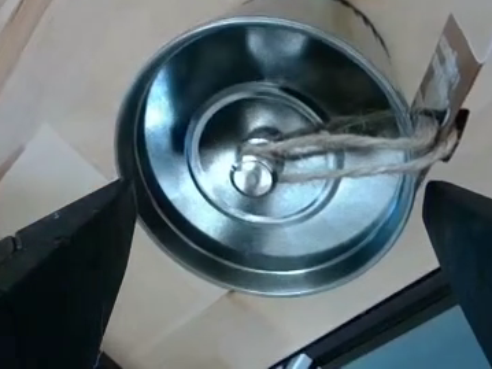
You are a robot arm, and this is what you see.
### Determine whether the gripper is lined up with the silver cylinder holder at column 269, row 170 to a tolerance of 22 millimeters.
Yes.

